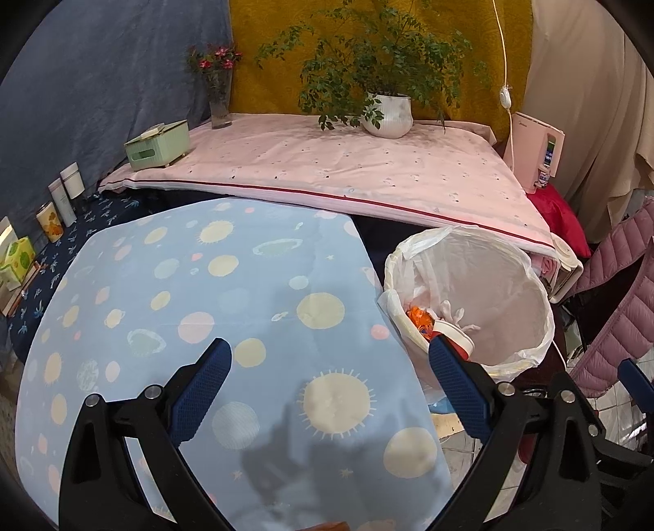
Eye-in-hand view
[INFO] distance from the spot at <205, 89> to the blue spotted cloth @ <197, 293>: 105.0 centimeters.
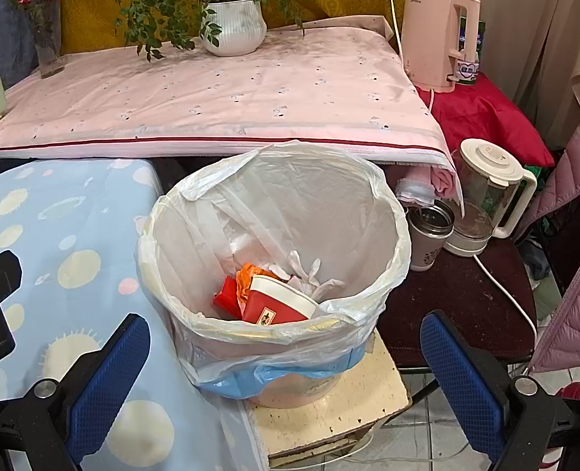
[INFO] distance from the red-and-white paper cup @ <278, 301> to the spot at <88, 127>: 39.1 centimeters.
